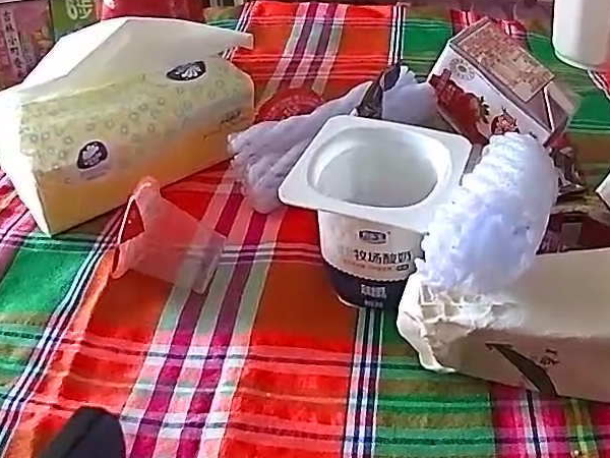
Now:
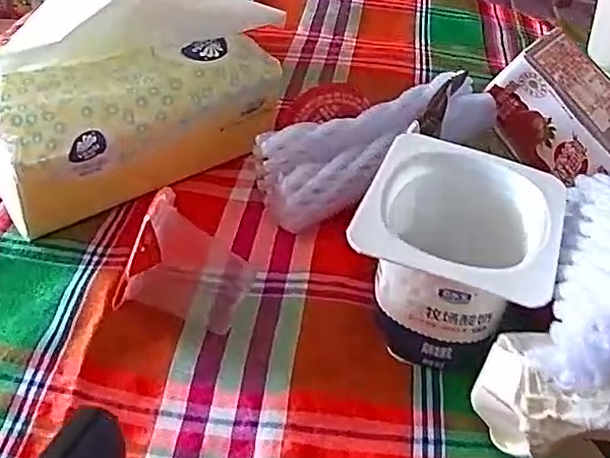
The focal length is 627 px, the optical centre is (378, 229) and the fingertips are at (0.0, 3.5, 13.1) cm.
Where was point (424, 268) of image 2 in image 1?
[341, 212]
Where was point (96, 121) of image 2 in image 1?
[97, 134]
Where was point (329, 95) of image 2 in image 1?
[290, 97]
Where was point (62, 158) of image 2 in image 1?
[71, 165]
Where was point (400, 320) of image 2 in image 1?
[338, 265]
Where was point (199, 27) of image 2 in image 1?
[182, 54]
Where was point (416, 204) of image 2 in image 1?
[351, 172]
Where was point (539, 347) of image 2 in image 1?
[424, 262]
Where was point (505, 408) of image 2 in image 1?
[414, 323]
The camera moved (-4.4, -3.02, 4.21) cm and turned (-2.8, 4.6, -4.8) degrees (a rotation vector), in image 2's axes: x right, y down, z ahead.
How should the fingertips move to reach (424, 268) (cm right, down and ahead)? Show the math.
In image 1: (341, 212)
Lens distortion: small
Without the rotation = (341, 212) rotated by (2.8, -4.6, 4.8) degrees = (293, 176)
Disparity in x = 293 - 424 = -131 px
Pixels from centre = 293 - 378 = -85 px
Depth = (focal length · move right - pixels from centre · move ahead) / disparity = (627 · (-4.4) - (-85) · 4.21) / (-131) = (-2758.8 - (-357.85)) / (-131) = -2400.95 / (-131) = 18.3 cm
Right of the camera = (x - centre x) · depth / focal length = (424 - 378) · 18.3 / 627 = 1.3 cm
Down from the camera = (y - centre y) · depth / focal length = (268 - 229) · 18.3 / 627 = 1.1 cm
Offset = (right, down, depth) - fingertips = (1.3, 1.1, 18.3) - (0.0, 3.5, 13.1) = (1.3, -2.4, 5.2) cm
If I closed now, would that point be between the fingertips? no
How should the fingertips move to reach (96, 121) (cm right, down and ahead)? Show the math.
In image 1: (97, 134)
Lens distortion: too large to triangulate
Depth by eye ≈ 22.8 cm
Right of the camera ≈ -11.2 cm
Down from the camera ≈ -4.3 cm
Offset = (right, down, depth) - fingertips = (-11.2, -4.3, 22.8) - (0.0, 3.5, 13.1) = (-11.2, -7.8, 9.7) cm
If I closed now, would that point be between the fingertips? no
